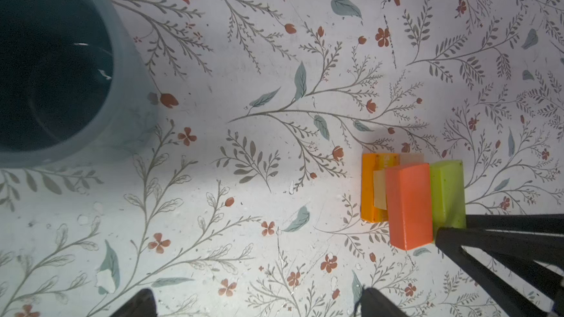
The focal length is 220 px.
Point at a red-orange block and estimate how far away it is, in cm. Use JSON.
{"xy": [409, 201], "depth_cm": 16.6}
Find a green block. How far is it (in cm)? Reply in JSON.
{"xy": [446, 176], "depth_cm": 17.0}
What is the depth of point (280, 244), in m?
0.187
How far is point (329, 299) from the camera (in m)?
0.203
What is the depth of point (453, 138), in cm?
23.5
